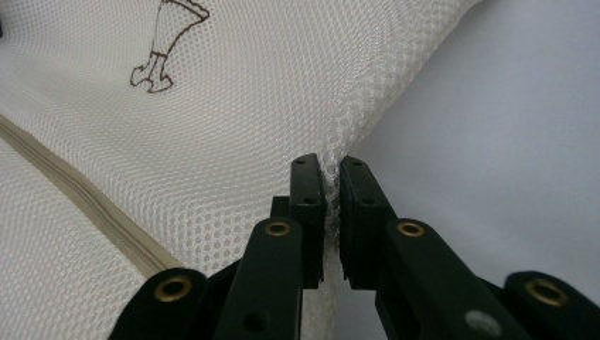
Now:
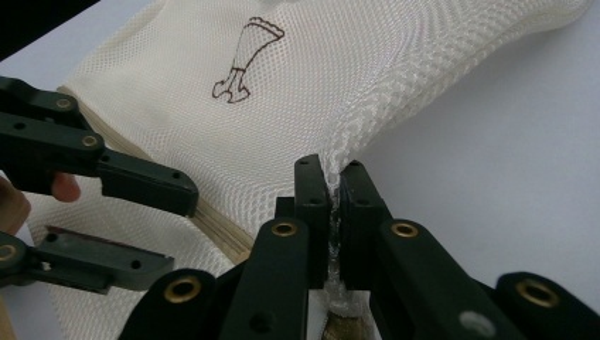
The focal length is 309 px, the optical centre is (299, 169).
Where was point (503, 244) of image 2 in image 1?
[442, 209]
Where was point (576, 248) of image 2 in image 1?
[515, 205]
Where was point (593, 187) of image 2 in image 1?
[532, 138]
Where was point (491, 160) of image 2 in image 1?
[431, 120]
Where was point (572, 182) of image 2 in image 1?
[512, 134]
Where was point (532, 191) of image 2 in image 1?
[472, 149]
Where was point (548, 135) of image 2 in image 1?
[488, 87]
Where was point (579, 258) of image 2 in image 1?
[518, 215]
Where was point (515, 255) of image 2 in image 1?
[455, 220]
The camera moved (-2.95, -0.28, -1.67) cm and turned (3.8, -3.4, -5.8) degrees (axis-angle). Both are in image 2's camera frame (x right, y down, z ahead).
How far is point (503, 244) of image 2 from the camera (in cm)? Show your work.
Same point in image 1: (442, 209)
Lens distortion: small
Corrected for the turn = (442, 209) rotated by (-3.8, 3.4, 5.8) degrees = (461, 247)
Parallax in x = 461 − 503 = -42 px
Pixels from centre = 461 − 299 = 162 px
Depth = (focal length × move right − pixels from centre × move ahead) ÷ parallax = (309 × (-2.95) − 162 × (-1.67)) ÷ (-42) = (-911.55 − (-270.54)) ÷ (-42) = -641.01 ÷ (-42) = 15.3 cm
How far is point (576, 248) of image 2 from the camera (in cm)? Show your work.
Same point in image 1: (515, 205)
Lens distortion: small
Corrected for the turn = (515, 205) rotated by (-3.8, 3.4, 5.8) degrees = (540, 252)
Parallax in x = 540 − 576 = -36 px
Pixels from centre = 540 − 299 = 241 px
Depth = (focal length × move right − pixels from centre × move ahead) ÷ parallax = (309 × (-2.95) − 241 × (-1.67)) ÷ (-36) = (-911.55 − (-402.47)) ÷ (-36) = -509.08 ÷ (-36) = 14.1 cm
